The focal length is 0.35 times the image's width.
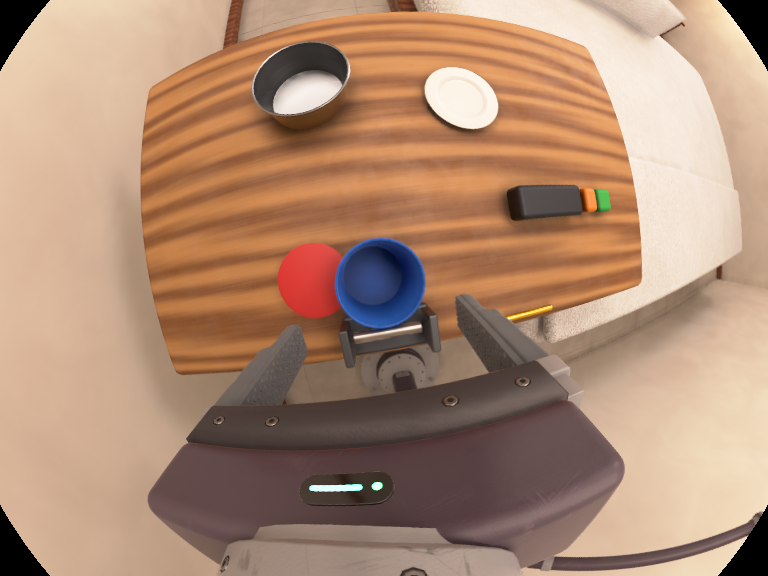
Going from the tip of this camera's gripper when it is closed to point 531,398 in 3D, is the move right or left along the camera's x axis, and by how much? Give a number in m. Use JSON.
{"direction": "right", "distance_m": 0.040}

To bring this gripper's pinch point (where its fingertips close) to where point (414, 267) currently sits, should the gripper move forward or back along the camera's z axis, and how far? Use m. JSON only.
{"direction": "forward", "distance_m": 0.103}

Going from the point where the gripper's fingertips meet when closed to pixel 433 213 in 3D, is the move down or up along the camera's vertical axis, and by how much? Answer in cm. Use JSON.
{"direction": "up", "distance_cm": 13.0}

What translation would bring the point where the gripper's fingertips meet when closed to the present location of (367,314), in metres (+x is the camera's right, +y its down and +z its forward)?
(-0.015, 0.004, 0.120)

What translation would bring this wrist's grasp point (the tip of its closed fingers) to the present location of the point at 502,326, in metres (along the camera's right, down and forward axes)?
(0.060, -0.008, -0.066)

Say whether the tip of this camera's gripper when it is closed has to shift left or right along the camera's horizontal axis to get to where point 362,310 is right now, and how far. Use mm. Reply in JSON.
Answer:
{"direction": "left", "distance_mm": 22}

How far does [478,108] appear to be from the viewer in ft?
1.069

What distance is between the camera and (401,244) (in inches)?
10.49

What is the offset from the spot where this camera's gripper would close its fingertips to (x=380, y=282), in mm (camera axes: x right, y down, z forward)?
(-1, -34, 173)

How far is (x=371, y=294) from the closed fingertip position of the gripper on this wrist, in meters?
0.175

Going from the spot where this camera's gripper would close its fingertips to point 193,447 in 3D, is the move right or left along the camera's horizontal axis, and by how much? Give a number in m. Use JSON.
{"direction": "left", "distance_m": 0.051}

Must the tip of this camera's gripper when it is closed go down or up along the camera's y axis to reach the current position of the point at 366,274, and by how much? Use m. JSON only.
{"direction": "up", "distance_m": 0.045}

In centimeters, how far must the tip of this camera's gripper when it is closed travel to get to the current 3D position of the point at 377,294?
17.6

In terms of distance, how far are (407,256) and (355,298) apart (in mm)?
107

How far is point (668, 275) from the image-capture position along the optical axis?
628 mm

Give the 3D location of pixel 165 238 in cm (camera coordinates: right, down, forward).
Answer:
(-36.1, -8.2, 33.0)

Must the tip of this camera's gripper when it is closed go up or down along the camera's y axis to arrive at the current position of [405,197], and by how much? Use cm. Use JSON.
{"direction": "up", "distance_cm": 15.0}

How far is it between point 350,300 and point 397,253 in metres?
0.080

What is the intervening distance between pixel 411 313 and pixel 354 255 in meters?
0.119

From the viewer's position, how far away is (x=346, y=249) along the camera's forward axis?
0.353 meters
